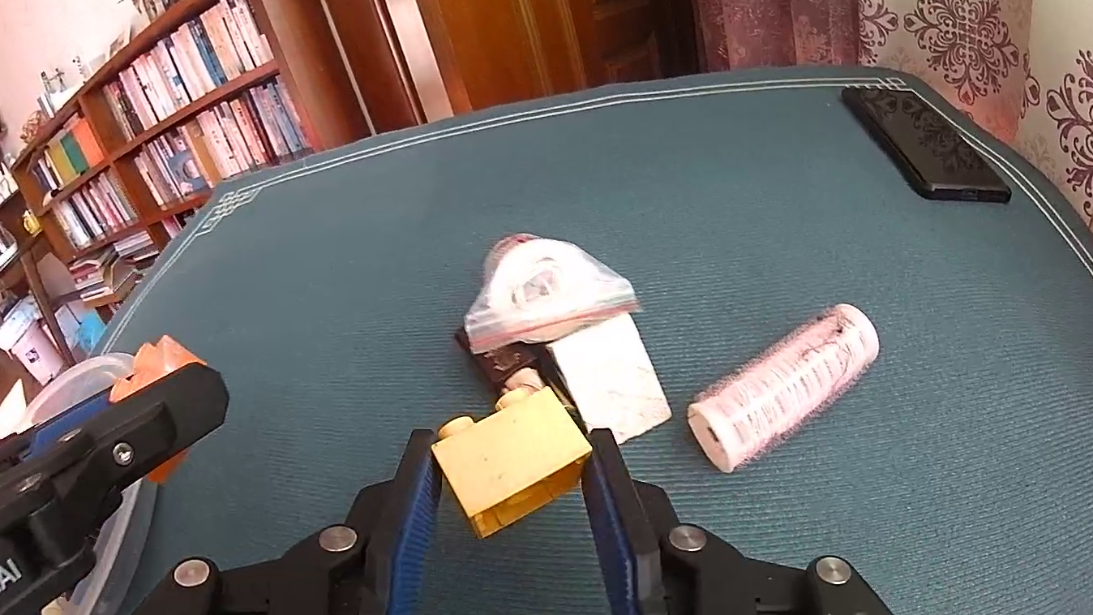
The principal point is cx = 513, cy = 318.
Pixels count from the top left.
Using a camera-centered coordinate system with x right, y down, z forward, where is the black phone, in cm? 28.7, -14.9, 26.1
